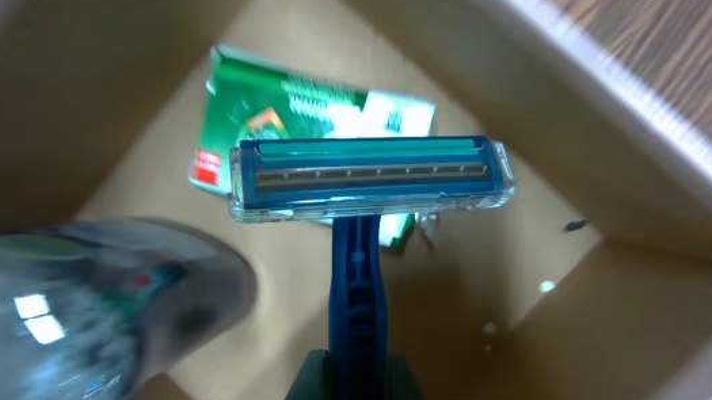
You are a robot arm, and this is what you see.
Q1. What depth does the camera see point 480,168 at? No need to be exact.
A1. Somewhere near 3 inches.

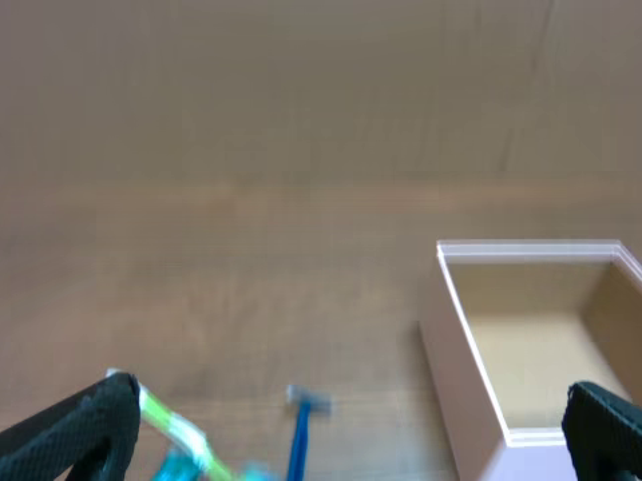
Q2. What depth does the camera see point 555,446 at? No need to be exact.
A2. Somewhere near 10 inches.

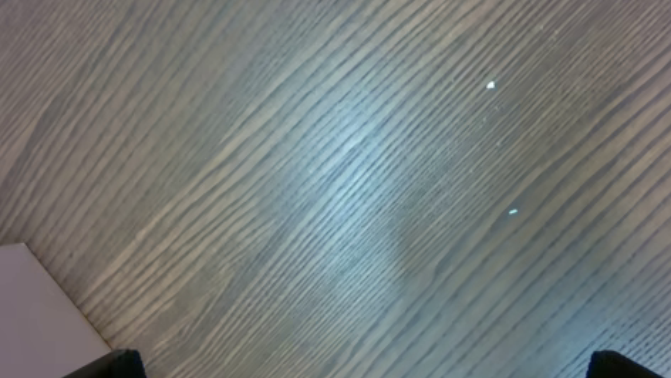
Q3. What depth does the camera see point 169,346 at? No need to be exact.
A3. Somewhere near 13 inches.

